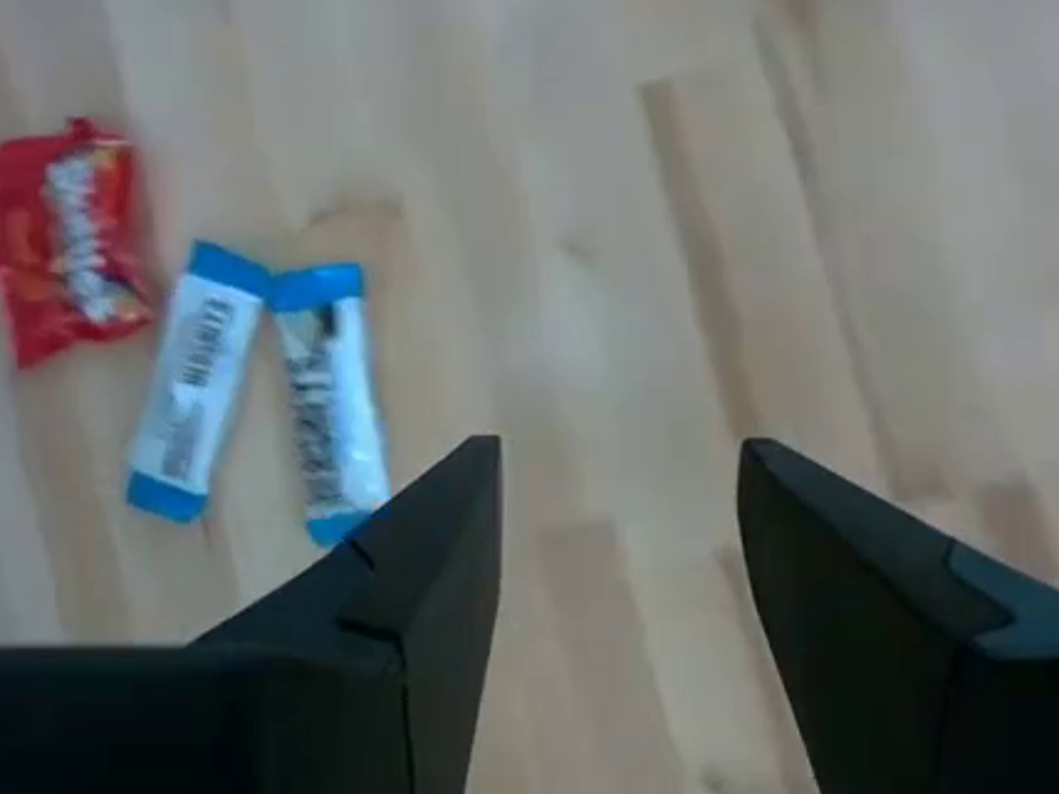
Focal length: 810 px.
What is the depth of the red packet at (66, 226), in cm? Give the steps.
Actual span ~ 7.7 cm
Endpoints: (42, 136), (96, 339)
Span in the image = sqrt((96 - 42)**2 + (339 - 136)**2) = 210 px
Distance = focal length * actual span / span in the image = 810 * 7.7 / 210 = 29.7 cm
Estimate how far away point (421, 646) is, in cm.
6.2
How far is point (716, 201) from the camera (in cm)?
26.4
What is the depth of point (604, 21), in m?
0.27
